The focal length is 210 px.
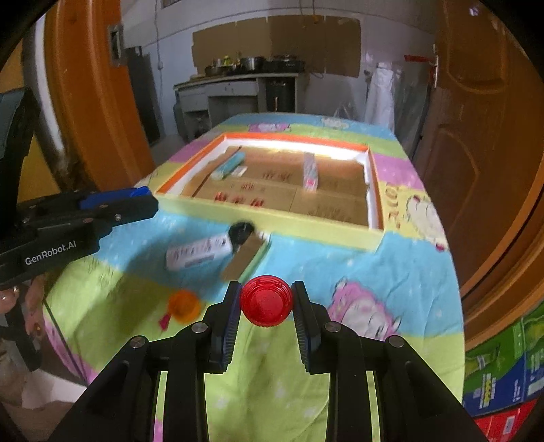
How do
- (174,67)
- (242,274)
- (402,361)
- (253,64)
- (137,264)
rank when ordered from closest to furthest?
1. (402,361)
2. (242,274)
3. (137,264)
4. (253,64)
5. (174,67)

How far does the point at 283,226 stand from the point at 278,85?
5.621 feet

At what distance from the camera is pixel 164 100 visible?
7.032ft

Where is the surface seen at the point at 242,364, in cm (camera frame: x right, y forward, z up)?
(-2.0, 14.3, -10.5)

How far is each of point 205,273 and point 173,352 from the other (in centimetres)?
15.5

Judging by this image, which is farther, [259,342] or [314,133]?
[314,133]

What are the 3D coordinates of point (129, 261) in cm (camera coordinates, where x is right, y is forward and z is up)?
(-17.4, 22.1, -3.6)

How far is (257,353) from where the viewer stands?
15.0 centimetres

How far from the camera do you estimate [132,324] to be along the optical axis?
165 mm

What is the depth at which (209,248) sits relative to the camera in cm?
21.9

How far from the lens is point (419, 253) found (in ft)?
0.67

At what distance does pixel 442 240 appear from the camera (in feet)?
0.70

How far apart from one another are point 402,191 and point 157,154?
2.46 meters

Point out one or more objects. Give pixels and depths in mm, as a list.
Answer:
- patterned quilt (390,272): 192 mm

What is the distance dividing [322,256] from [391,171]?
0.25m

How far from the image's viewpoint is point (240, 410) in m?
0.12

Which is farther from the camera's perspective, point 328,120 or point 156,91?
point 156,91

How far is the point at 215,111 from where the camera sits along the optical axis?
1.72 m
